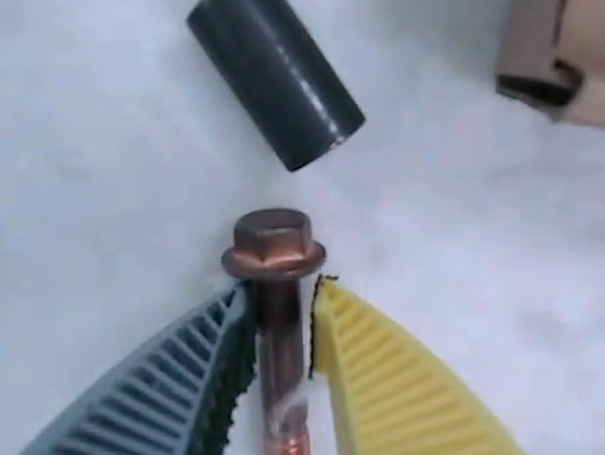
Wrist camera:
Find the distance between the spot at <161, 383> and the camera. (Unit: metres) 0.10 metres
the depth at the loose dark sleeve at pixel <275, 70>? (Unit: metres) 0.12 metres
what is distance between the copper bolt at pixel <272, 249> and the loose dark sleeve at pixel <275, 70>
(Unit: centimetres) 3 centimetres
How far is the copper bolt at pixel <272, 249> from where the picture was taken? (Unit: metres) 0.12 metres
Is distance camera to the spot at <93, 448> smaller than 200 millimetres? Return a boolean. True
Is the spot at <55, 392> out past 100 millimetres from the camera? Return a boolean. True
